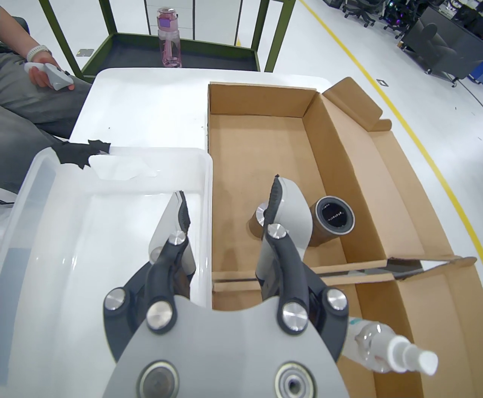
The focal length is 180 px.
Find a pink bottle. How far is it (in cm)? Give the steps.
Position in the image: (169, 38)
Edges: (158, 38), (179, 36)
Apparent size = √((179 − 158)² + (38 − 36)²) = 21 px
Real size ≈ 7.4 cm
Distance = focal length × real size / apparent size = 180 × 7.4 / 21 = 63.4 cm
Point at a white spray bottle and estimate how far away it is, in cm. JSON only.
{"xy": [377, 348], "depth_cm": 13.2}
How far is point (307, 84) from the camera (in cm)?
46.4
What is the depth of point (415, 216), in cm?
34.1
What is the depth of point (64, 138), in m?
0.506
